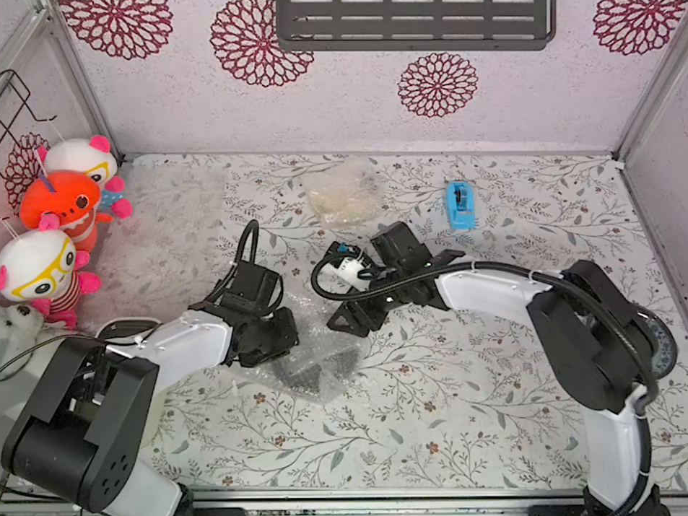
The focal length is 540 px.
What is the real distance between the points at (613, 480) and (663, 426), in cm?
30.7
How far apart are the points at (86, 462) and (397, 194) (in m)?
0.836
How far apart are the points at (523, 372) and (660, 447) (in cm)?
22.1
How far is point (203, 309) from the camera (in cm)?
68.8
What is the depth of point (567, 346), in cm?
53.1
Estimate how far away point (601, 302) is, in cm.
55.4
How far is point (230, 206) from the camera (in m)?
1.152
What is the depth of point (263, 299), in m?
0.774
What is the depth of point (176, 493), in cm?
64.6
